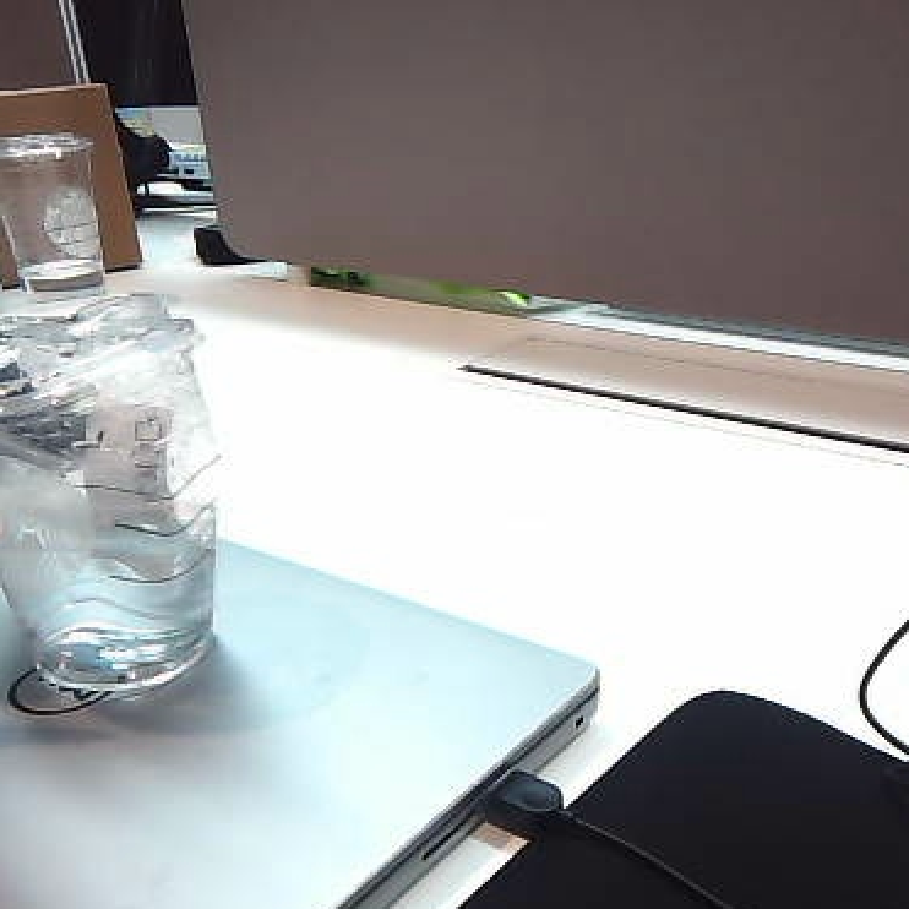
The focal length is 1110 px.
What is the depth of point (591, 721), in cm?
39.9
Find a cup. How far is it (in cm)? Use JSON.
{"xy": [35, 172], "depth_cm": 93.5}
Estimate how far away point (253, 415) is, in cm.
72.3
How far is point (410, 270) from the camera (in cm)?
95.5
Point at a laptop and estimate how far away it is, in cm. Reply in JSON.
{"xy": [67, 888], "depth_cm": 31.1}
